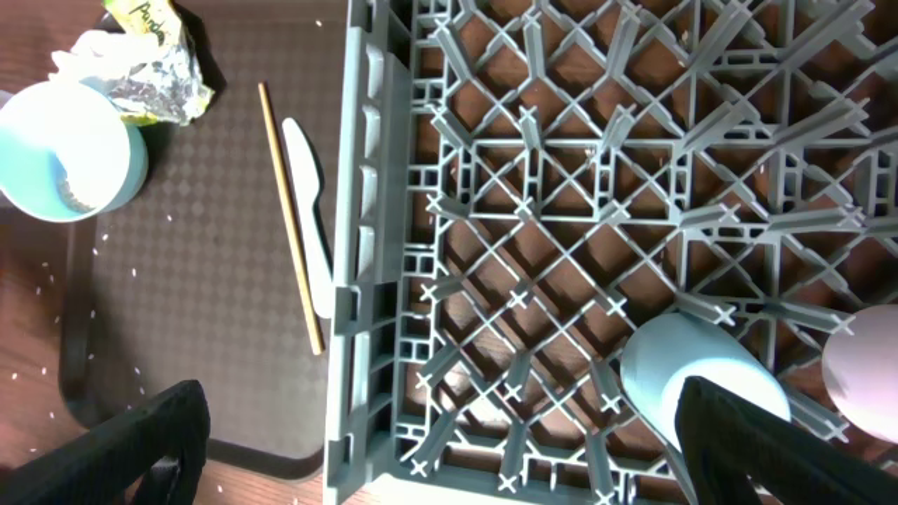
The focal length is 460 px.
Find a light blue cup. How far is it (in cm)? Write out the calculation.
Location: (66, 139)
Edges: (73, 83), (73, 220)
Apparent size = 220 - 83 = 137 px
Actual size ≈ 12.1 cm
Depth = focal length * actual size / apparent size = 460 * 12.1 / 137 = 40.6 cm
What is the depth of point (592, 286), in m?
0.330
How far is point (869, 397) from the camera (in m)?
0.232
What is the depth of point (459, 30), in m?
0.353
